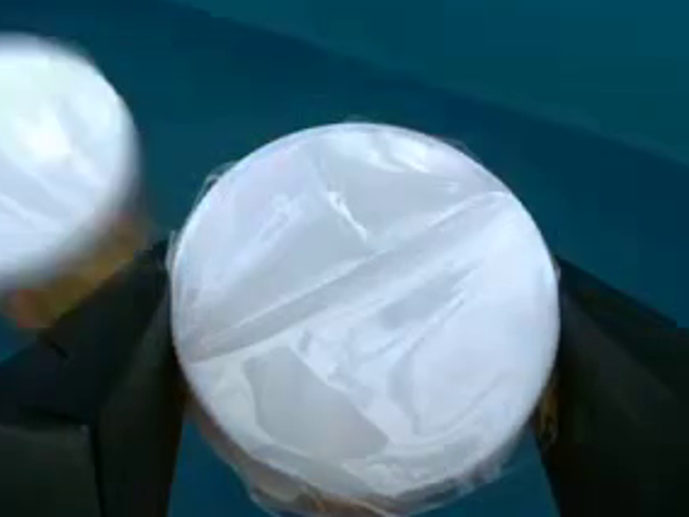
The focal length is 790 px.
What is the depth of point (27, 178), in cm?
13.4
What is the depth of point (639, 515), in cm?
7.1
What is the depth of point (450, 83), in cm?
23.0
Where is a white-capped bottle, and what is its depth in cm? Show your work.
Location: (360, 321)
Opposite edges: (288, 137), (446, 502)
Size in pixels = √((446 - 288)² + (502 - 137)²) = 398 px
True size ≈ 4.6 cm
Depth = focal length · true size / size in pixels = 790 · 4.6 / 398 = 9.1 cm
